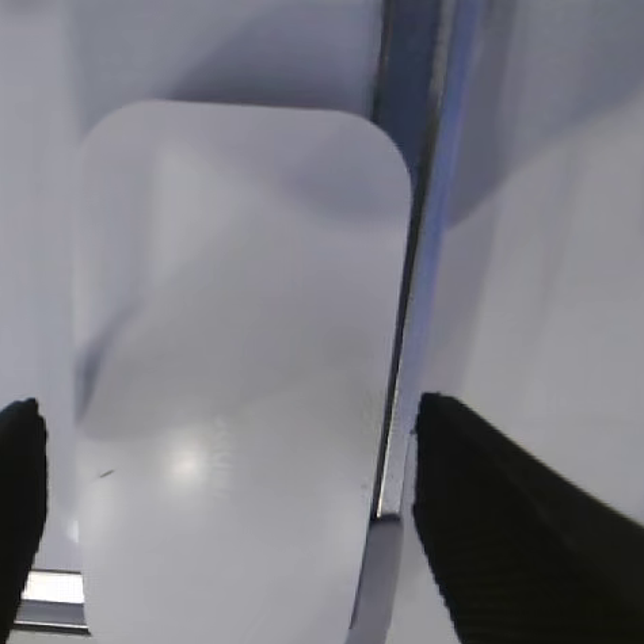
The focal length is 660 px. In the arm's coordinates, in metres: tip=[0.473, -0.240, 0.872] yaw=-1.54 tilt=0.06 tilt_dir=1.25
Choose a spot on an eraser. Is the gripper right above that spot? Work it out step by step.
Eraser: pixel (237, 366)
Spot straight below the gripper: (229, 407)
Error right in the picture ≈ 0.002 m
Error up in the picture ≈ 0.008 m
Picture right, in the arm's axes = (cos(yaw), sin(yaw)) = (cos(-1.54), sin(-1.54)) = (0.031, -1.000)
Picture up, in the arm's axes = (-sin(yaw), cos(yaw)) = (1.000, 0.031)
Move = error right × picture right + error up × picture up = 0.002 × (0.031, -1.000) + 0.008 × (1.000, 0.031) = (0.008, -0.002) m
Goal = tip + move = (0.473, -0.240) + (0.008, -0.002) = (0.481, -0.242) m
Length of the move = √(0.008² + (-0.002)²) = 0.008 m
Lined up (within 0.02 m)? 0.008 < 0.02, so yes
